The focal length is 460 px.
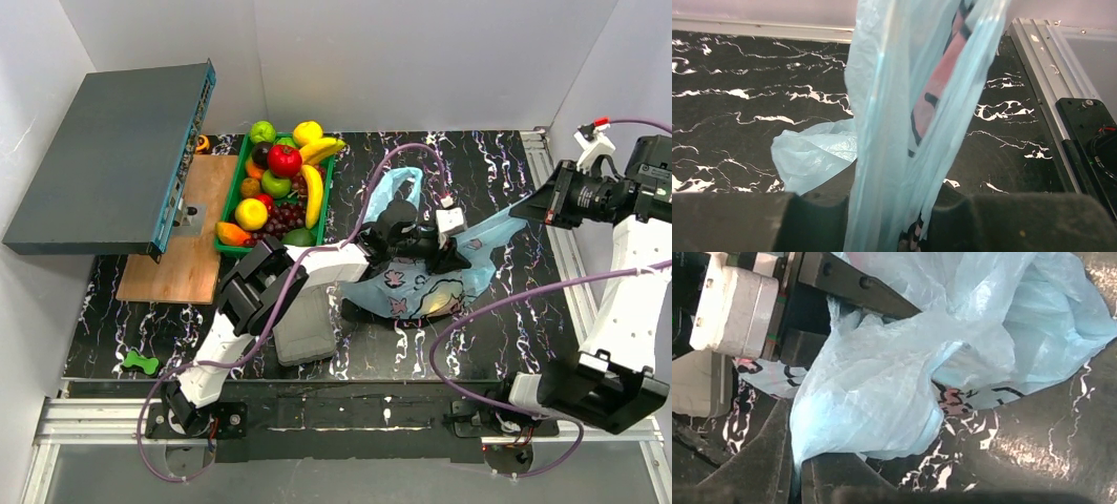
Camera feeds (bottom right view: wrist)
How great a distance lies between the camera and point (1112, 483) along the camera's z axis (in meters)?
0.397

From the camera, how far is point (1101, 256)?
1.270 ft

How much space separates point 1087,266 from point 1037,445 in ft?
0.491

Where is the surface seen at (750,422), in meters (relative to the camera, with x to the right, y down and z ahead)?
(-0.178, 0.055, 0.556)

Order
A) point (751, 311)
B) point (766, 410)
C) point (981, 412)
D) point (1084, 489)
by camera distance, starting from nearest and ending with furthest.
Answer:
point (751, 311) → point (1084, 489) → point (981, 412) → point (766, 410)

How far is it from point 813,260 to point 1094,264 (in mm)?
248

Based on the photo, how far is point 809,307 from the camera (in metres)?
0.256

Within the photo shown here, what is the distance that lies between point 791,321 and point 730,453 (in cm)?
39.3

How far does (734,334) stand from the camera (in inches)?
8.42

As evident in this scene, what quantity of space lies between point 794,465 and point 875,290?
18.0 centimetres

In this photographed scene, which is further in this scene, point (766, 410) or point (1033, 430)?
point (766, 410)

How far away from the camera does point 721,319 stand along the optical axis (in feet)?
0.683

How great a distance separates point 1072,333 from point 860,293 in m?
0.178

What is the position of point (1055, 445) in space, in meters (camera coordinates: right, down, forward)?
(0.127, 0.054, 0.411)

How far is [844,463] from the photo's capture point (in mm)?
92

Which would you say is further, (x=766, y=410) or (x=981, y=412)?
(x=766, y=410)

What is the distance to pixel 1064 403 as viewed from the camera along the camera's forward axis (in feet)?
1.334

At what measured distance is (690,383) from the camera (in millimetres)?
533

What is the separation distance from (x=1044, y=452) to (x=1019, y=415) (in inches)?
1.36

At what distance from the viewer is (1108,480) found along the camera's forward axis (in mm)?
398

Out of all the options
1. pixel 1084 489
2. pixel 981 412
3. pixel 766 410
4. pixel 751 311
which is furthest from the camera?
pixel 766 410

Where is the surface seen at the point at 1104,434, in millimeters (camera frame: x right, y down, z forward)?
(158, 43, 396)
